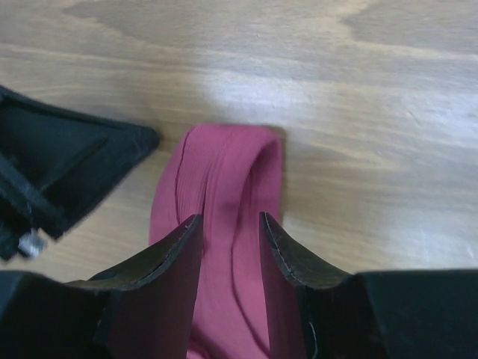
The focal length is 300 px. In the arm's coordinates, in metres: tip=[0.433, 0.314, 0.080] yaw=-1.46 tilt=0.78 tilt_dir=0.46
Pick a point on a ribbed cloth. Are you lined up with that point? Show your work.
Ribbed cloth: pixel (222, 173)
Going straight down, the gripper lands at: (251, 203)
Offset right in the image ≈ -0.017 m
Offset up in the image ≈ 0.019 m
Image right, in the arm's axes = (cos(yaw), sin(yaw)) = (cos(-1.46), sin(-1.46)) = (0.111, -0.994)
Image up, in the arm's axes = (-sin(yaw), cos(yaw)) = (0.994, 0.111)
Move = offset right × image right + offset up × image up = -0.017 × (0.111, -0.994) + 0.019 × (0.994, 0.111) = (0.017, 0.019) m
Goal = tip + move = (0.433, 0.314) + (0.017, 0.019) = (0.450, 0.333) m
Length of the move = √(0.017² + 0.019²) = 0.025 m
Lined up (within 0.02 m)? 0.025 ≥ 0.02, so no
